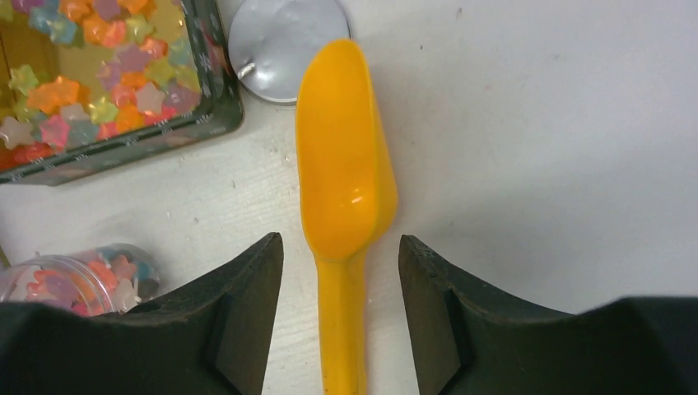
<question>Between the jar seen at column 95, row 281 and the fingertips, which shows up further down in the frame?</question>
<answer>the jar seen at column 95, row 281</answer>
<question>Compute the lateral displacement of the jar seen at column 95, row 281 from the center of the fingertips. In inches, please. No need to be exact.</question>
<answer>left 6 inches</answer>
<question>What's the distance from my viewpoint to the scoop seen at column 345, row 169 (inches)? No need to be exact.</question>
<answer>approx. 8 inches</answer>
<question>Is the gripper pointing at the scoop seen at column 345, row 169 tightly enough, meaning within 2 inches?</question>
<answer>yep</answer>
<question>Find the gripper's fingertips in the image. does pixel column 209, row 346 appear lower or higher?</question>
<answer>lower</answer>
